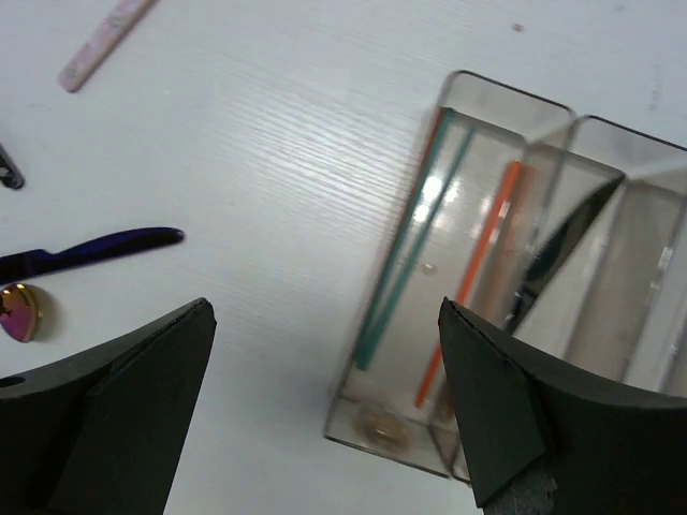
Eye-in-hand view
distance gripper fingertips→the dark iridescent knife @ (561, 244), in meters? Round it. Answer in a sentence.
Distance from the claw tips to the dark iridescent knife @ (561, 244) is estimated at 0.23 m.
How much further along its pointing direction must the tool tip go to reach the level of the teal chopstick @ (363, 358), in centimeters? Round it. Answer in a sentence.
The approach depth from the fingertips to the teal chopstick @ (363, 358) is about 6 cm.
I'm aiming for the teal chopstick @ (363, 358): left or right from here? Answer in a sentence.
Relative to my fingers, the teal chopstick @ (363, 358) is on my right.
